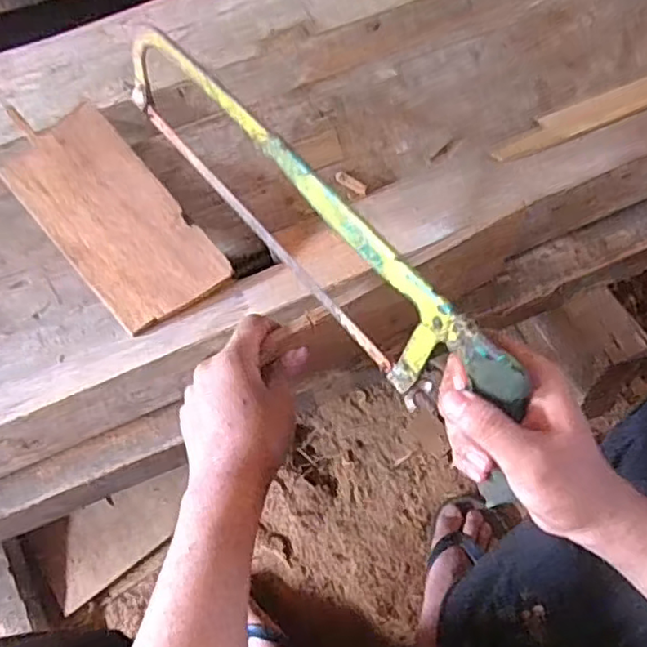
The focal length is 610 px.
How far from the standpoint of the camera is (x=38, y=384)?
20.99 inches

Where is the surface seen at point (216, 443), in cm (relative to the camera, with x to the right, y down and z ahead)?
(-7.1, 8.0, 41.0)

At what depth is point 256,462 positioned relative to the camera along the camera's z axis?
40.3 cm

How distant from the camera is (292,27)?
759 mm

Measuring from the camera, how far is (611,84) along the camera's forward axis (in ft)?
2.352

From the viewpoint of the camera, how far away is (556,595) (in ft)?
1.671

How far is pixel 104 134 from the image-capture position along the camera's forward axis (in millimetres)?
593

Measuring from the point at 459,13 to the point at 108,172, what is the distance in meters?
0.424

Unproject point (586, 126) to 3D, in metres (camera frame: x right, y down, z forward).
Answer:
(0.291, -0.217, 0.674)

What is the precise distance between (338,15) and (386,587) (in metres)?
0.701

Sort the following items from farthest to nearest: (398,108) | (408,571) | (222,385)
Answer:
(408,571) > (398,108) > (222,385)

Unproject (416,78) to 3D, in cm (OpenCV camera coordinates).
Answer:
(9.9, -25.9, 66.1)

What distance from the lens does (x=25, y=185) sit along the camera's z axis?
577mm

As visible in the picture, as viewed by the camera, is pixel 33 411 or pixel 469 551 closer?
pixel 33 411

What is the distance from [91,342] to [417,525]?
0.460m

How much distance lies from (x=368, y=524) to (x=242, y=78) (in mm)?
544

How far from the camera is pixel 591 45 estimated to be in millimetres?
701

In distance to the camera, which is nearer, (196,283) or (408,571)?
(196,283)

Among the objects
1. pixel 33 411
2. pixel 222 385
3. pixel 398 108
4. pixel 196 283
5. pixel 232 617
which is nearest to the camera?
pixel 232 617

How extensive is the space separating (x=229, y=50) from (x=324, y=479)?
54.1 cm

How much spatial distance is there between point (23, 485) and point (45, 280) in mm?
200

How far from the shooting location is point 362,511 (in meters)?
0.781

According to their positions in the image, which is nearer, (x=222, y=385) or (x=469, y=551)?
(x=222, y=385)
